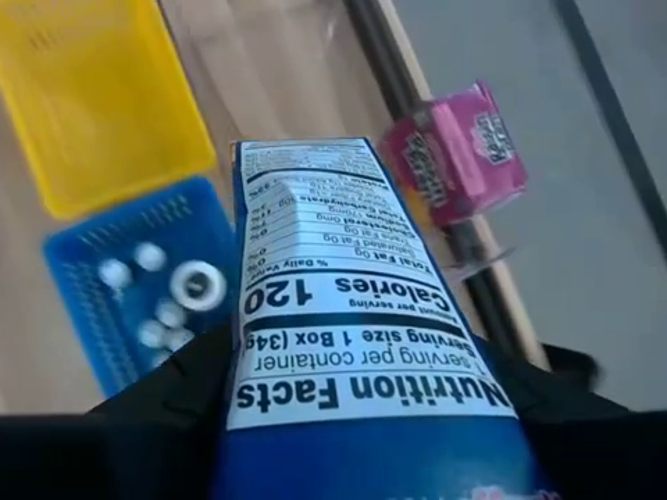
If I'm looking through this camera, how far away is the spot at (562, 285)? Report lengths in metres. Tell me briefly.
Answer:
The spot at (562, 285) appears at a camera distance of 1.403 metres.
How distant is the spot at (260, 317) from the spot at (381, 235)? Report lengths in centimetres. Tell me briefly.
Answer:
The straight-line distance between the spot at (381, 235) and the spot at (260, 317) is 3.1 centimetres.
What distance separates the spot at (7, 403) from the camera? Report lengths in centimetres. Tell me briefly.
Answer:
Seen from the camera, the spot at (7, 403) lies at a depth of 30.2 centimetres.
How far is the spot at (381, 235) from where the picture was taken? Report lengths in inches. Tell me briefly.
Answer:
The estimated depth of the spot at (381, 235) from the camera is 3.6 inches.
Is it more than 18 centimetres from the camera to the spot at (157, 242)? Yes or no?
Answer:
Yes.
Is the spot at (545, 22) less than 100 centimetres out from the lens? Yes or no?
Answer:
No.
